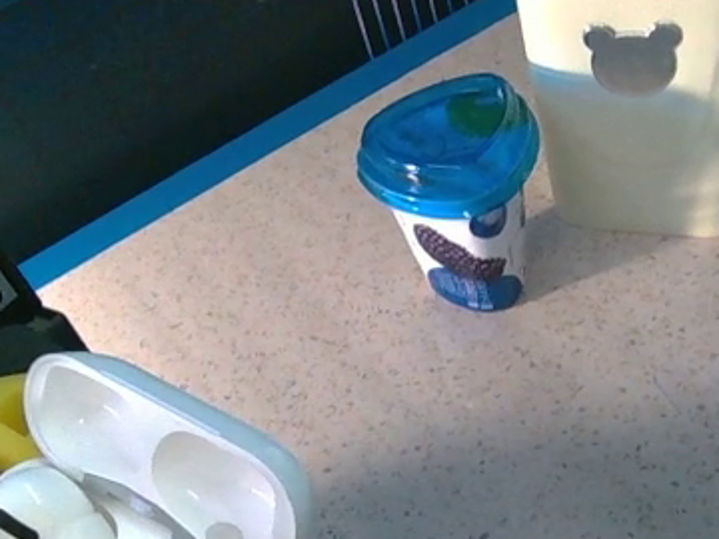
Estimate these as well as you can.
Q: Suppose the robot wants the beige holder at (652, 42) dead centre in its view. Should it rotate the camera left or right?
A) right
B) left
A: A) right
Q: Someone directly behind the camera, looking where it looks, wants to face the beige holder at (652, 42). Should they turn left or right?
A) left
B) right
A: B) right
